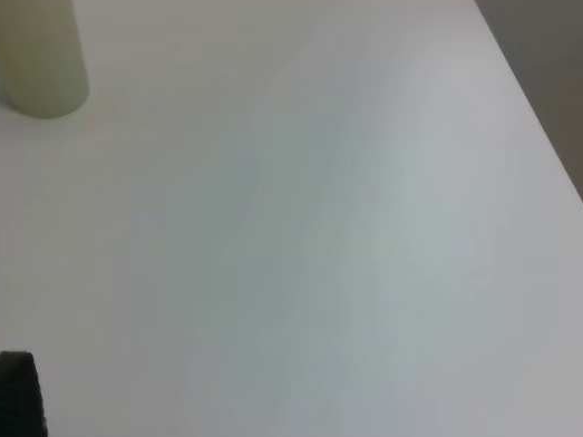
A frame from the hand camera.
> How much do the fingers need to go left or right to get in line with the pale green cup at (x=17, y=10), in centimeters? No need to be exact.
Should be 17 centimeters to the left.
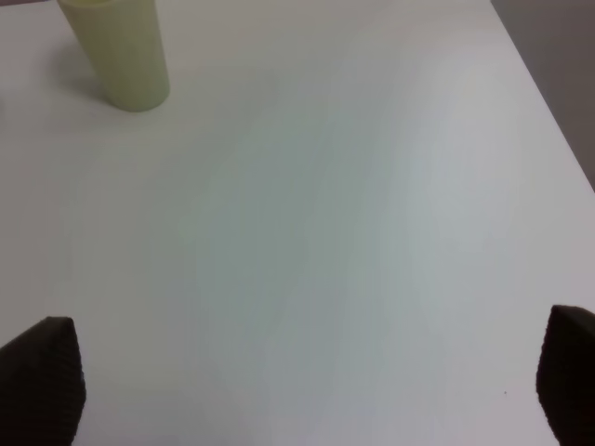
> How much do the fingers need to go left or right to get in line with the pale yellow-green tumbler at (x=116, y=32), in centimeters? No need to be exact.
Should be 13 centimeters to the left.
